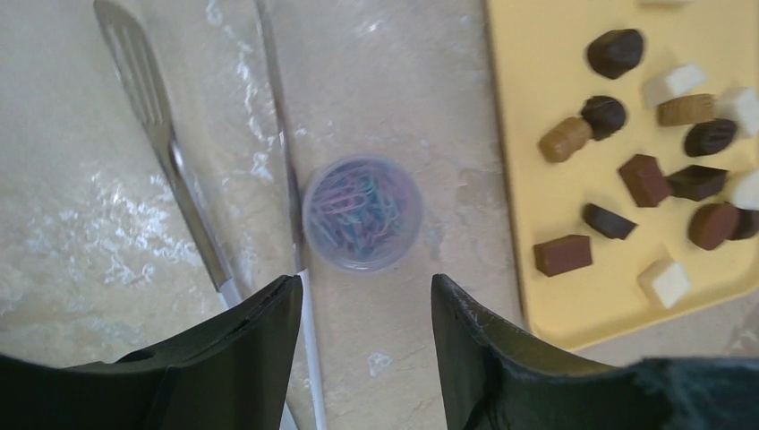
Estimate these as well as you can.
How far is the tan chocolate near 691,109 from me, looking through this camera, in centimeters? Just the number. 25
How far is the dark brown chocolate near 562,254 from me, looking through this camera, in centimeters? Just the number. 25
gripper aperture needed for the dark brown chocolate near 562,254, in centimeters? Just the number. 2
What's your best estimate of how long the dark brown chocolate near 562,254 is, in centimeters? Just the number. 4
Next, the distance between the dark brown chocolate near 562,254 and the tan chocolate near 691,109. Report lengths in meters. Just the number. 0.13
